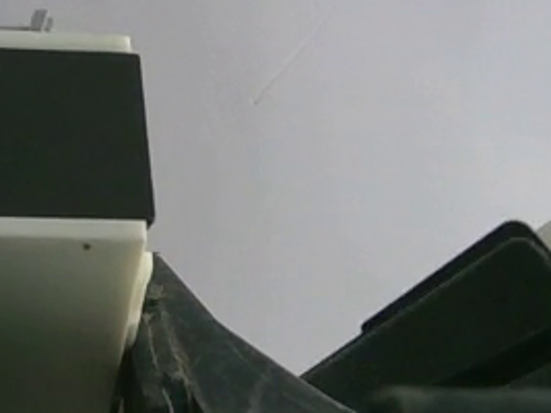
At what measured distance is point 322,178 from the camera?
836 mm

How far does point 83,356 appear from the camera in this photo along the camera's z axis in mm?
99

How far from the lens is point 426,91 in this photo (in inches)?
32.79

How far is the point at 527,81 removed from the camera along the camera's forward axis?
84.4cm

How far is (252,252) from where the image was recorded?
0.840m

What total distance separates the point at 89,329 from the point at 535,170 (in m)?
0.805

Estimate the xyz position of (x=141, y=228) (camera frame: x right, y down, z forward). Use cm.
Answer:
(-1.3, 0.2, 8.5)

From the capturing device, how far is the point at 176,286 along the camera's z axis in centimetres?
12.0

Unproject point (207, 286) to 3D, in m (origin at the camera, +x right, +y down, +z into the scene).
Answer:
(-0.066, 0.073, 0.840)

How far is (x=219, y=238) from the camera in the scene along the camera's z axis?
0.832 meters

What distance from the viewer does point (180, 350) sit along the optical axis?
0.316ft

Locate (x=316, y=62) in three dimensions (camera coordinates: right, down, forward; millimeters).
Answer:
(33, -128, 814)

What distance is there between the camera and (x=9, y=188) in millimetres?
82
